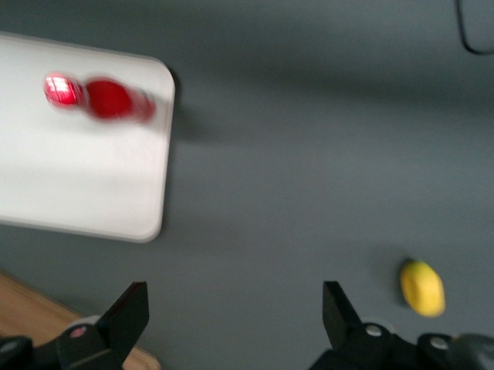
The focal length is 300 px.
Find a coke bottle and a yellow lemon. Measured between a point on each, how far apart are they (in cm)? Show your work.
Coke bottle: at (101, 97), depth ≈ 29.3 cm
Yellow lemon: at (421, 288), depth ≈ 44.2 cm
Gap in the image plane ≈ 47.2 cm
Depth gap = 44.2 - 29.3 = 14.9 cm
Distance = √(gap in the image plane² + depth gap²) = √(47.2² + 14.9²) = 49.5 cm
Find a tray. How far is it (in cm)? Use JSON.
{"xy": [85, 185], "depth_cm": 44.7}
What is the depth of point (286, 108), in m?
0.433
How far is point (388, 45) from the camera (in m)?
0.419
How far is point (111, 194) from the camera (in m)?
0.450
